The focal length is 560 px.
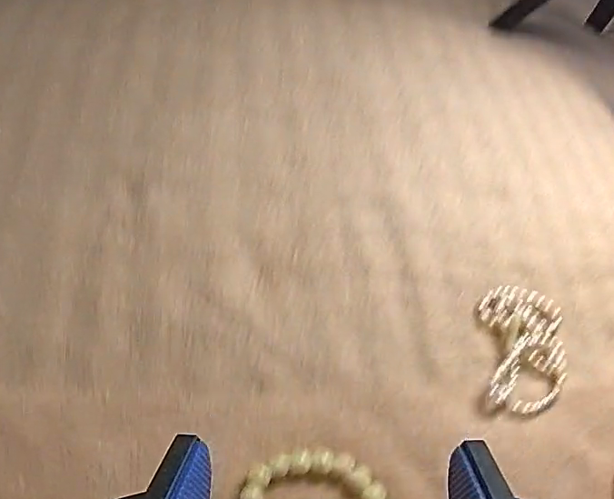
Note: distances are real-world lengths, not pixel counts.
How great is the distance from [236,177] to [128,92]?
0.074 m

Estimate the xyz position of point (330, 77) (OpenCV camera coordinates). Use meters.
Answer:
(0.012, -0.093, 0.291)

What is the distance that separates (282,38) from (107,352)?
202 millimetres

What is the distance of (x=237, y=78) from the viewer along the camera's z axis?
27.6cm

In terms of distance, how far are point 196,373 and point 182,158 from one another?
0.098m

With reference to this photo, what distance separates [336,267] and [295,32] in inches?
6.24

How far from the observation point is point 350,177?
25.4 centimetres

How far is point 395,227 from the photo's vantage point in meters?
0.244

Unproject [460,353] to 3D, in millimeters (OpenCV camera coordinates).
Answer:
(62, 41, 216)

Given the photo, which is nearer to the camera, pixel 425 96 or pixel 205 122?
pixel 205 122

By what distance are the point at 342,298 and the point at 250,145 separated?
0.278ft

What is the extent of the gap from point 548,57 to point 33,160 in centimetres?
34.2

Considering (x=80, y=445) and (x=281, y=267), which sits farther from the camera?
(x=281, y=267)

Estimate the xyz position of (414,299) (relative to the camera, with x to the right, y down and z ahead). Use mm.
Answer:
(44, 20, 225)

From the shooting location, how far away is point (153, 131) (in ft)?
0.805

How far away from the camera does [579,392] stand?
0.715ft

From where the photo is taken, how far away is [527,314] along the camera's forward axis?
23.4 centimetres

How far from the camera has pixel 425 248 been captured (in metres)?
0.241

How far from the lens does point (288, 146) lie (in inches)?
10.10

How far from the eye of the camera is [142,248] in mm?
212

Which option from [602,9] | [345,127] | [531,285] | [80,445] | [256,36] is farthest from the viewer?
[602,9]

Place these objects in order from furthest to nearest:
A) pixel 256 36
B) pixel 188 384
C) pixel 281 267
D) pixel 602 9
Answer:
pixel 602 9, pixel 256 36, pixel 281 267, pixel 188 384

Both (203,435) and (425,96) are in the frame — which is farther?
(425,96)
